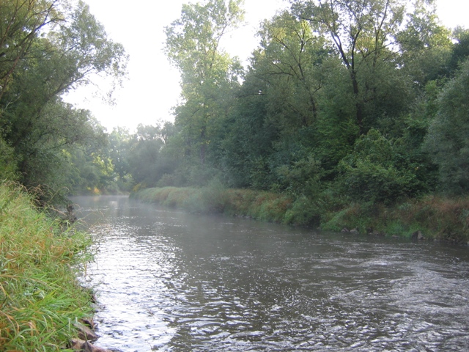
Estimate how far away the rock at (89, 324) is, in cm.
733.2
